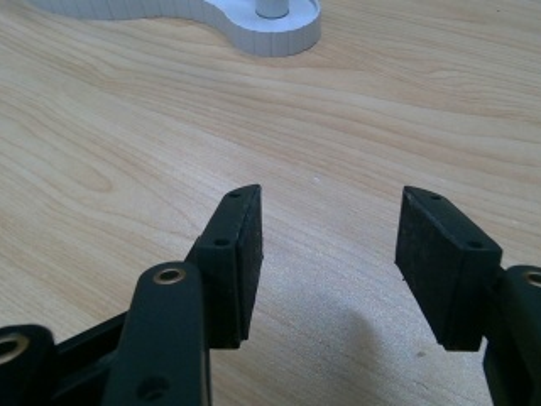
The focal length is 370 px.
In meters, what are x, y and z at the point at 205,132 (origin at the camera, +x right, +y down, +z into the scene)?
(-0.030, -0.033, 0.177)

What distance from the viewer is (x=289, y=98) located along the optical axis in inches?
7.52

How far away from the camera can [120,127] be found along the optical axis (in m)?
0.181

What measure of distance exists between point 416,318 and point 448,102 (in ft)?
0.404

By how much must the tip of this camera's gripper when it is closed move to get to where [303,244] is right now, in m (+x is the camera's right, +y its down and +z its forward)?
(-0.005, 0.009, 0.027)

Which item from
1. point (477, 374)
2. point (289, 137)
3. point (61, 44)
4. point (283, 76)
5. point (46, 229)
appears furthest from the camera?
point (61, 44)

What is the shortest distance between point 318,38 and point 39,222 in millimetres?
177

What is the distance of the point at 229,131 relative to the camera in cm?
17.7

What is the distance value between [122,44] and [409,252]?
0.210m

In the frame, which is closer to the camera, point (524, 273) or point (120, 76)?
point (524, 273)

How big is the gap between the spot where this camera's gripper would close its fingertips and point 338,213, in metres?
0.037

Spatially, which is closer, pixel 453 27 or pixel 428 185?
pixel 428 185

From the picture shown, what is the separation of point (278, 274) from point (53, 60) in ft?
0.605

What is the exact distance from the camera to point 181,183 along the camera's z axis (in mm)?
159

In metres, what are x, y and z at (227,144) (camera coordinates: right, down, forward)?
(-0.019, -0.027, 0.172)

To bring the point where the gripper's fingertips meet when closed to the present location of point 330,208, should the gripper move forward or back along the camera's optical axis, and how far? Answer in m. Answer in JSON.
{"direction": "forward", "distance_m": 0.037}

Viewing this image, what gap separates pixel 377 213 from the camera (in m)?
0.146

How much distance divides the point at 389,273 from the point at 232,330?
7.3 cm

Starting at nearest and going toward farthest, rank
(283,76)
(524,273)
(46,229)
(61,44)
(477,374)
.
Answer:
(524,273)
(477,374)
(46,229)
(283,76)
(61,44)

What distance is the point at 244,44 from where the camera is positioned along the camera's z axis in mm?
215

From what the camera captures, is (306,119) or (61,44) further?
(61,44)

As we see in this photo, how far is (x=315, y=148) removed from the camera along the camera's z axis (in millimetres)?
169

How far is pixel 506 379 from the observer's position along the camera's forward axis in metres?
0.059

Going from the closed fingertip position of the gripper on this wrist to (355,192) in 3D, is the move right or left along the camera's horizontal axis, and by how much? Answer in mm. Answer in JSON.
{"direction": "right", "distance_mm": 18}

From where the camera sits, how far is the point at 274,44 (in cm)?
20.9

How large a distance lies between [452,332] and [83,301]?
0.115 metres

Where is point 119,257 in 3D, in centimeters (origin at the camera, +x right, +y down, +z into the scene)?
(-5.5, 2.0, 13.8)
